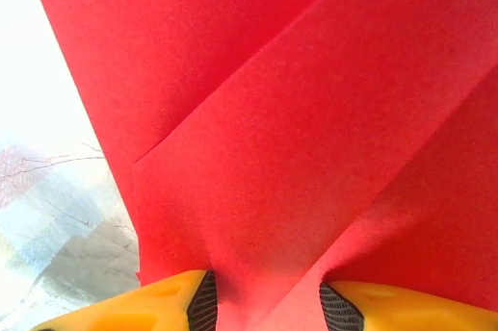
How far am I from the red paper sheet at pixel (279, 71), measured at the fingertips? About 5.7 cm.
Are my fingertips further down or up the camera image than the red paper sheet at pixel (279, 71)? Down.
